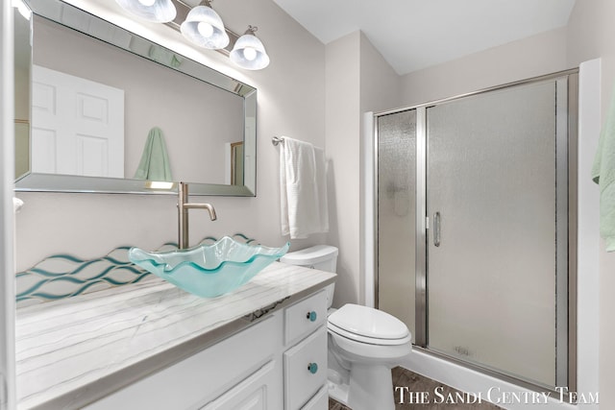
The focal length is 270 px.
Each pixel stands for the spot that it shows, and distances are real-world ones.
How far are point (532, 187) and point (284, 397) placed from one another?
1.61 metres

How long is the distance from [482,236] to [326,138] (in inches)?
49.1

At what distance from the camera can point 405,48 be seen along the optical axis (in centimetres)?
215

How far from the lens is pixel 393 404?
1.37 m

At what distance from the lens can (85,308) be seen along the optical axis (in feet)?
2.43

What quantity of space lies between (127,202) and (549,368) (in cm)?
220

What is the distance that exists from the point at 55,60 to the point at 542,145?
213 centimetres

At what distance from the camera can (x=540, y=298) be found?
1.45m

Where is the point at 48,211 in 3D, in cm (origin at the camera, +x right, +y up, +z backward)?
(-78, -2, -80)

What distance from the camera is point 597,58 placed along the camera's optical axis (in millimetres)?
1262

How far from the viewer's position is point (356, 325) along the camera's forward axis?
138 centimetres

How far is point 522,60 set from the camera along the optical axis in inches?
80.0

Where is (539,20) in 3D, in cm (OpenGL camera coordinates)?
(159, 127, -182)

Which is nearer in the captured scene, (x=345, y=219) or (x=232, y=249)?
(x=232, y=249)

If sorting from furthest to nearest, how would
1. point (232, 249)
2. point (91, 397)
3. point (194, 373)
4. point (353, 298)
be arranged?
point (353, 298)
point (232, 249)
point (194, 373)
point (91, 397)

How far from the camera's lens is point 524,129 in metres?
1.48

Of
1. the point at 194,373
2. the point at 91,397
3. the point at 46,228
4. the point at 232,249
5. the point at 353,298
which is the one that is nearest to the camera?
the point at 91,397

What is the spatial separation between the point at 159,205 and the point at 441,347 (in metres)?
1.86

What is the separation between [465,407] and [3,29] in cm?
213

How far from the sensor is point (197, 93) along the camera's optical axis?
3.90ft

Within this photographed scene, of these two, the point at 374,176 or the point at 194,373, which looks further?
the point at 374,176

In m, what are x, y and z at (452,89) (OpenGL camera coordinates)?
(1.27, 1.01, -2.33)

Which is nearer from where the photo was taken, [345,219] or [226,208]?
[226,208]
